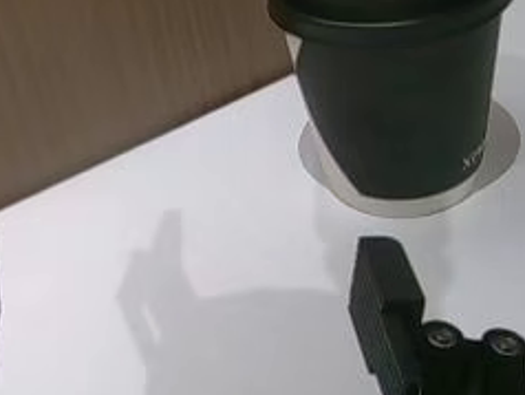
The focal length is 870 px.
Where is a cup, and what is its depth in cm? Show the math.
Location: (393, 51)
Endpoints: (301, 85), (510, 3)
Span in the image = sqrt((510 - 301)**2 + (85 - 3)**2) = 225 px
True span ~ 7.8 cm
Depth = focal length * true span / span in the image = 870 * 7.8 / 225 = 30.2 cm
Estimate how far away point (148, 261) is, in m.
0.357
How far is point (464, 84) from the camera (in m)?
0.308
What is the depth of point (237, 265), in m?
0.344
